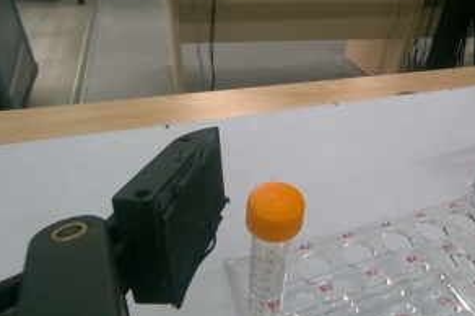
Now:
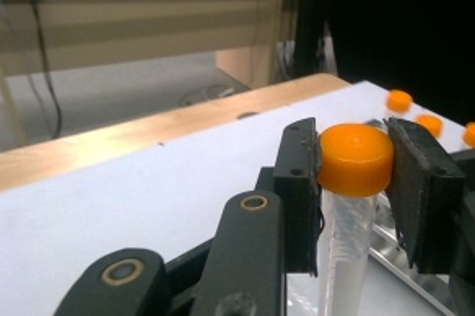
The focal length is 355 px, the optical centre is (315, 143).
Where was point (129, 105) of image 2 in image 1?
[265, 81]
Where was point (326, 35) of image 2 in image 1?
[469, 34]
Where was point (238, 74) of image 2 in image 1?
[366, 65]
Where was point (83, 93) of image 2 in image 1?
[230, 66]
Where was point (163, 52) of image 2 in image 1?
[305, 36]
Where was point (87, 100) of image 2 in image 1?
[232, 72]
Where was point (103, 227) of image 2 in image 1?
[296, 161]
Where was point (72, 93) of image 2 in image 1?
[220, 65]
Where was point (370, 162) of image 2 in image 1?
out of view
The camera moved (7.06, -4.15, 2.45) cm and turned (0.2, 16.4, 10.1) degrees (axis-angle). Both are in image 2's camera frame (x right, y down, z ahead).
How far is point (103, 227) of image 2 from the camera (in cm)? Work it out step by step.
In image 1: (296, 161)
Lens distortion: small
Corrected for the turn = (296, 161) rotated by (-0.2, -16.4, -10.1) degrees = (194, 176)
Disparity in x = 194 − 103 = 91 px
Pixels from centre = 194 − 315 = -121 px
Depth = (focal length × move right − pixels from centre × move ahead) / disparity = (355 × 7.06 − (-121) × 2.45) / 91 = (2506.3 − (-296.45)) / 91 = 2802.75 / 91 = 30.8 cm
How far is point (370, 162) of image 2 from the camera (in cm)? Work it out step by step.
In image 1: out of view, so can't triangulate
Depth ≈ 9.5 cm
